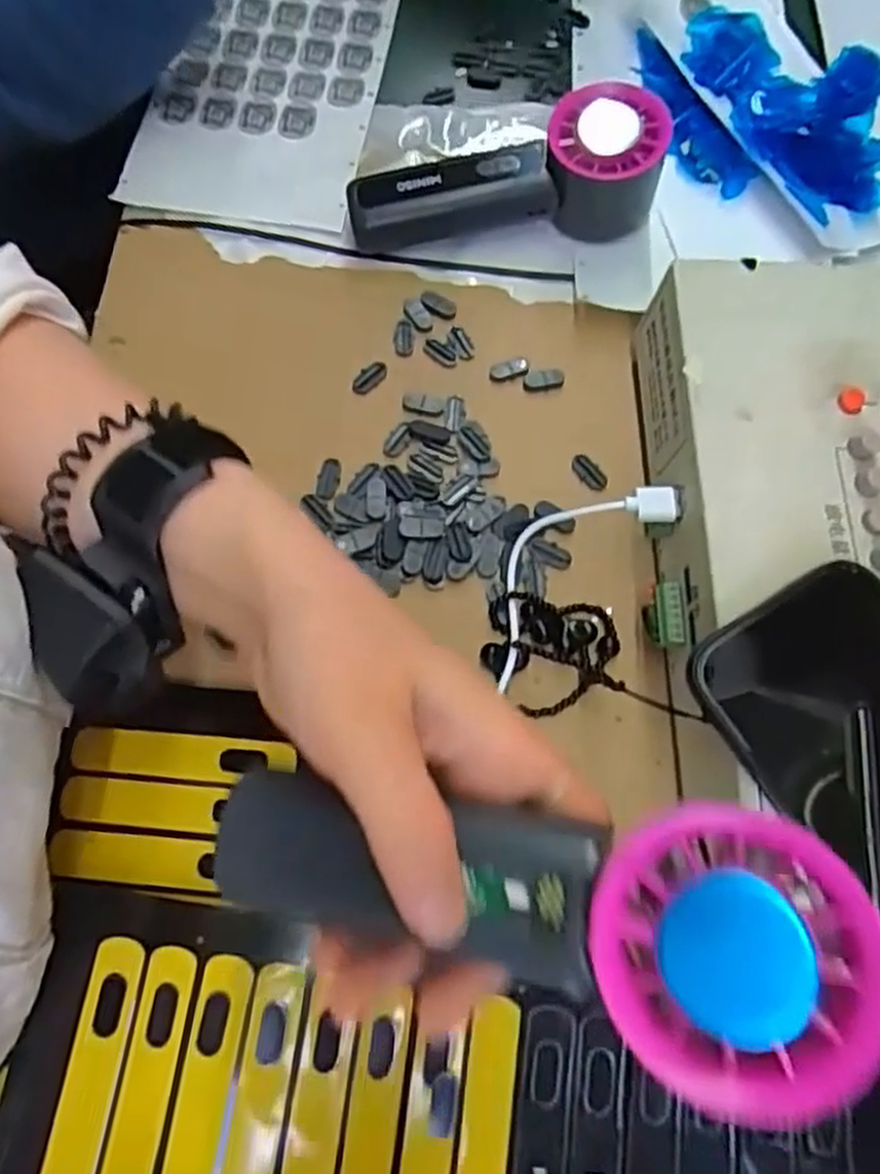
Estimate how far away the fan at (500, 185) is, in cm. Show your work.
Edge pixels: (347, 185), (661, 170)
Actual size ≈ 15.8 cm
Apparent size = √((661 − 347)² + (185 − 170)²) = 314 px
Focal length ≈ 790 px
Distance = focal length × actual size ÷ apparent size = 790 × 15.8 ÷ 314 = 39.8 cm
